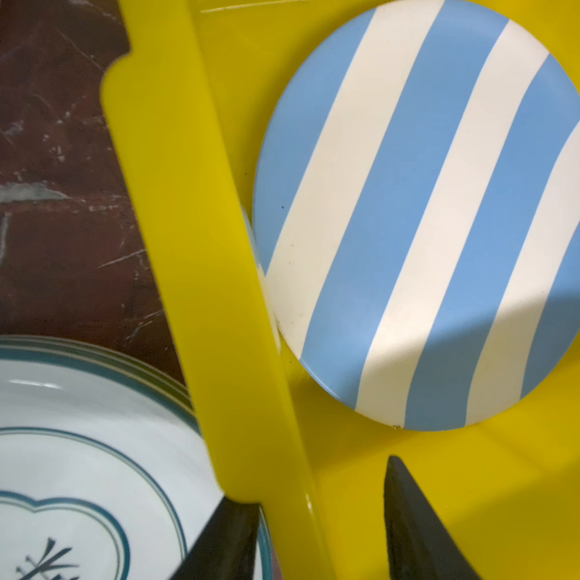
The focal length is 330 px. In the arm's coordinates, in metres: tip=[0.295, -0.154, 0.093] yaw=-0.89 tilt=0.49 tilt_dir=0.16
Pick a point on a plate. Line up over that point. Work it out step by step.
Plate: pixel (429, 188)
Going straight down, the gripper lands at: (284, 392)
Error right in the picture ≈ 0.075 m
Error up in the picture ≈ 0.092 m
Picture right, in the arm's axes = (cos(yaw), sin(yaw)) = (cos(-0.89), sin(-0.89)) = (0.629, -0.777)
Picture up, in the arm's axes = (-sin(yaw), cos(yaw)) = (0.777, 0.629)
Move = error right × picture right + error up × picture up = 0.075 × (0.629, -0.777) + 0.092 × (0.777, 0.629) = (0.119, 0.000) m
Goal = tip + move = (0.295, -0.154) + (0.119, 0.000) = (0.414, -0.154) m
Length of the move = √(0.119² + 0.000²) = 0.119 m
Lined up before the move (within 0.02 m)? 0.119 ≥ 0.02, so no
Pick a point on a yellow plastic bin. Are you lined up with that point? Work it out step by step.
Yellow plastic bin: pixel (534, 498)
Going straight down, the gripper lands at: (284, 392)
Error right in the picture ≈ 0.084 m
Error up in the picture ≈ -0.026 m
Picture right, in the arm's axes = (cos(yaw), sin(yaw)) = (cos(-0.89), sin(-0.89)) = (0.629, -0.777)
Picture up, in the arm's axes = (-sin(yaw), cos(yaw)) = (0.777, 0.629)
Move = error right × picture right + error up × picture up = 0.084 × (0.629, -0.777) + (-0.026) × (0.777, 0.629) = (0.033, -0.082) m
Goal = tip + move = (0.295, -0.154) + (0.033, -0.082) = (0.328, -0.236) m
Length of the move = √(0.033² + (-0.082)²) = 0.088 m
Lined up (within 0.02 m)? 0.088 ≥ 0.02, so no
